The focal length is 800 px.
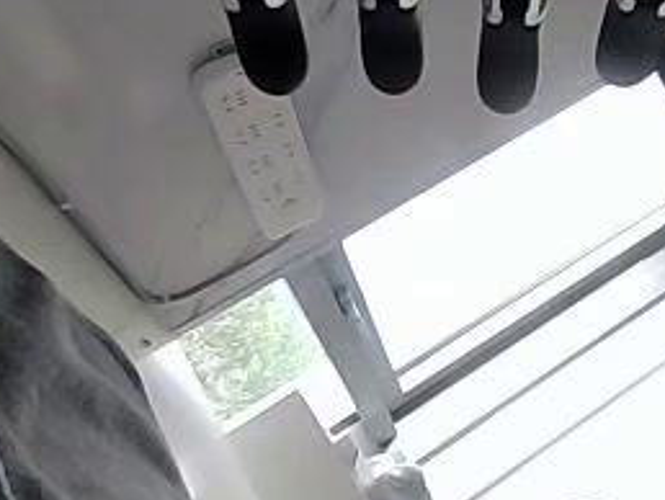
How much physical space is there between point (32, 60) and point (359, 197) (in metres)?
0.368

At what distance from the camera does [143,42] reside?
685 millimetres

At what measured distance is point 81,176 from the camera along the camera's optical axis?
0.748m

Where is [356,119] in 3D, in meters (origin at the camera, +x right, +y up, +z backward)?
(0.025, 0.133, -0.838)

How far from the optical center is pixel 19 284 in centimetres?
40.3

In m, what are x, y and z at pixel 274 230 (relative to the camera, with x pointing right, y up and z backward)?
(-0.059, 0.020, -0.888)

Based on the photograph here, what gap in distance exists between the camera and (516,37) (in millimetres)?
179

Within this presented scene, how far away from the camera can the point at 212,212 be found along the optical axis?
33.27 inches

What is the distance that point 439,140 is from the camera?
911mm

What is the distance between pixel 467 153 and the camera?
949 millimetres

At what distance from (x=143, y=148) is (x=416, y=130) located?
0.936ft

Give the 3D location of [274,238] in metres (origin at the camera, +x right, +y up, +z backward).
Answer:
(-0.060, 0.012, -0.902)

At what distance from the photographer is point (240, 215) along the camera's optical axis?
864 mm

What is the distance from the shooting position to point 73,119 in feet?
2.335
